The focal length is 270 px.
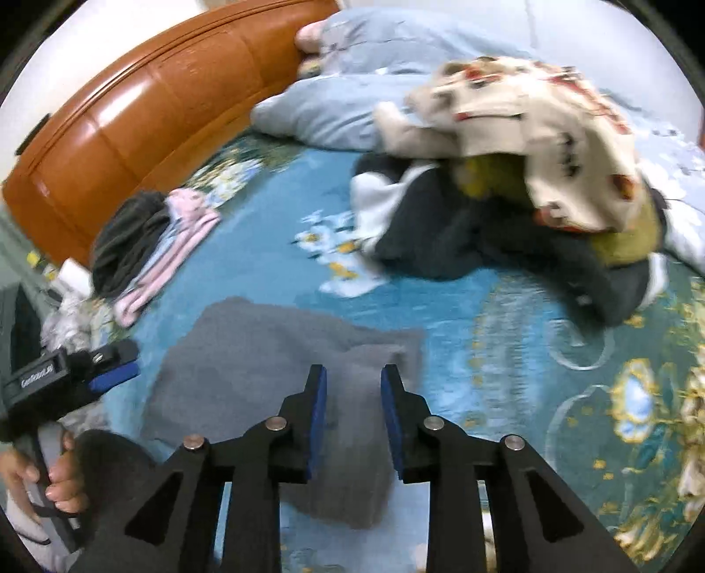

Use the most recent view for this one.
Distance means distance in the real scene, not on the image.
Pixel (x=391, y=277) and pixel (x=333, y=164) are 312 millimetres apart.
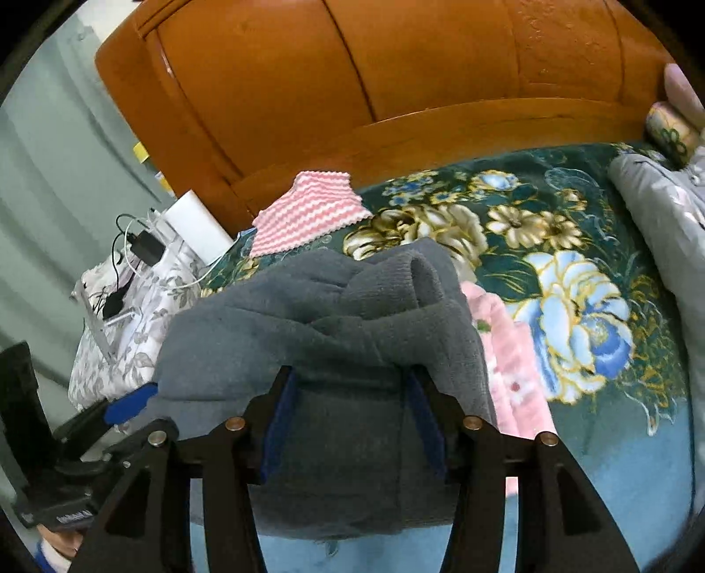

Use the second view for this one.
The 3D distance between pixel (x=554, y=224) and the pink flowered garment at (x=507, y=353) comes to 271 millimetres.
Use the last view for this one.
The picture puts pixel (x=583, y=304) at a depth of 244 millimetres.
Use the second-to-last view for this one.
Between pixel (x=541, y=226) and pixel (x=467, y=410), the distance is 180 millimetres.
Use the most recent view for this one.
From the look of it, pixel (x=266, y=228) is 492 millimetres from the camera.
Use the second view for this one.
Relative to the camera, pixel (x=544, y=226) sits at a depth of 313 millimetres.
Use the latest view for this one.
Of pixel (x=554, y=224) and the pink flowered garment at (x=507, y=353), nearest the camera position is the pink flowered garment at (x=507, y=353).
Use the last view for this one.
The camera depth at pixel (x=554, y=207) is 321 millimetres.
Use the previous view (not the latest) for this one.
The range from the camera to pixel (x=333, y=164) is 481 millimetres.
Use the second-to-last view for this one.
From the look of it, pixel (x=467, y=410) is 203 millimetres from the camera.
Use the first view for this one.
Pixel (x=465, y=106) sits 178 millimetres from the camera.
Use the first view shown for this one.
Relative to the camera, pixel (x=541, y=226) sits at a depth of 200 millimetres.
